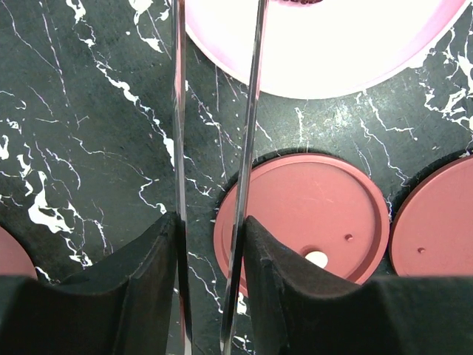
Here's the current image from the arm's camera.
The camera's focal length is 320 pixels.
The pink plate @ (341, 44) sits 16 cm from the gripper's fingertips.
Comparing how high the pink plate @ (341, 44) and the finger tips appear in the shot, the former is higher.
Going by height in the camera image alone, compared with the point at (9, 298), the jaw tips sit higher.
